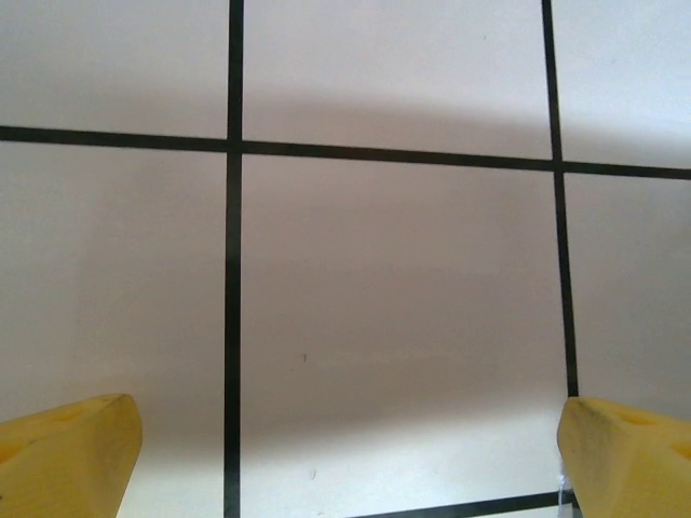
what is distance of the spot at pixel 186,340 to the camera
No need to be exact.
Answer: Around 107 millimetres.
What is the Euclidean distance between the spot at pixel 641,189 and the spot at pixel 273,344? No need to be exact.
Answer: It's about 130 millimetres.
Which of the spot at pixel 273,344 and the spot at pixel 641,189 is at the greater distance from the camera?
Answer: My answer is the spot at pixel 641,189.
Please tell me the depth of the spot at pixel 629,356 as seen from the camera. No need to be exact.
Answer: The camera is 134 millimetres from the spot at pixel 629,356.
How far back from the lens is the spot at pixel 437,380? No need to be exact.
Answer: Roughly 120 millimetres from the viewpoint.
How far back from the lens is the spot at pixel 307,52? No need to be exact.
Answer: I'd estimate 122 millimetres.
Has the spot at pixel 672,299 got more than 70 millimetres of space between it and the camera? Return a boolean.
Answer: true
